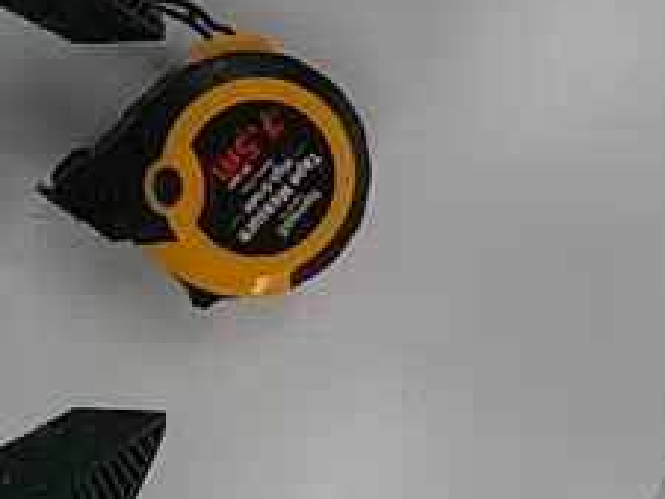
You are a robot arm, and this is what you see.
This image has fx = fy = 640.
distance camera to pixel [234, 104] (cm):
18.3
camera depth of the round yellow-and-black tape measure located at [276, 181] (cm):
19.3
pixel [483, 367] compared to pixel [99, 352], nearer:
pixel [99, 352]
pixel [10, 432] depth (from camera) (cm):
22.2
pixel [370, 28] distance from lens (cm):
23.9
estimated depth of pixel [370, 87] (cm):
24.5
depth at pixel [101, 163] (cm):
17.7
